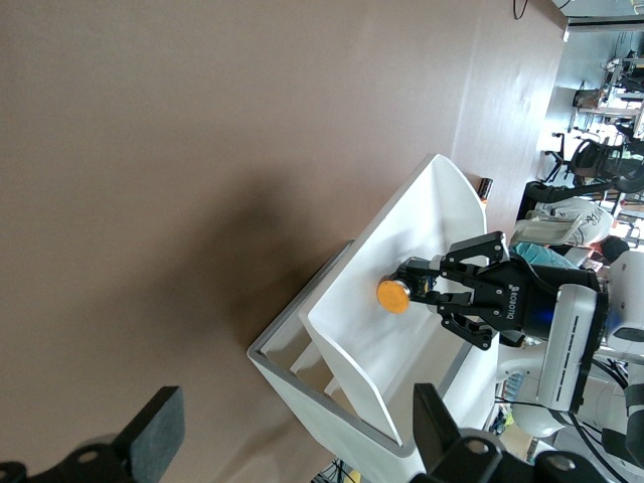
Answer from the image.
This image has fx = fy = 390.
Q1. Assess if the button at <394, 296> is at a larger distance from the camera than the point at <479, 370>.
A1. no

Q2. What's the spatial distance between the button at <394, 296> and the drawer at <403, 220>, in centimetres? Tell me briefly.
A2. Just about 8.4 cm.

Q3. How far away does the point at <26, 444> sit from the point where this was shot, in centimetres? Tell me briefly.
A3. Somewhere near 40.3 cm.

Q4. depth from camera for the drawer at <403, 220>
In centimetres, please. Answer in a sentence.
A4. I'd estimate 43.3 cm.

Q5. Looking at this photo, what's the depth of the point at <377, 40>, in centimetres? Tell me briefly.
A5. 62.6 cm from the camera.

Q6. Checking: how far is the point at <499, 113> from my camera right now, in centimetres? Tell me briefly.
A6. Close to 111.4 cm.

Q7. how far away is the point at <24, 307> from the camera in this shot
In centimetres, please. Answer in a sentence.
A7. The camera is 36.4 cm from the point at <24, 307>.

